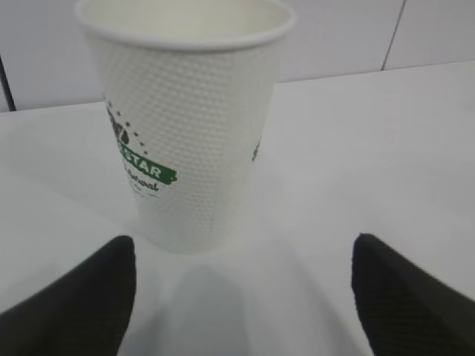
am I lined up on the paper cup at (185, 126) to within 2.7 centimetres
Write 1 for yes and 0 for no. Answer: 0
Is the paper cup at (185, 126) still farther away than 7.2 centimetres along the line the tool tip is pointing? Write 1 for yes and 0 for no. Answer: 0
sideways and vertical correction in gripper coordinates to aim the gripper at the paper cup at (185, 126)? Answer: 2.2 centimetres to the left; 3.8 centimetres up
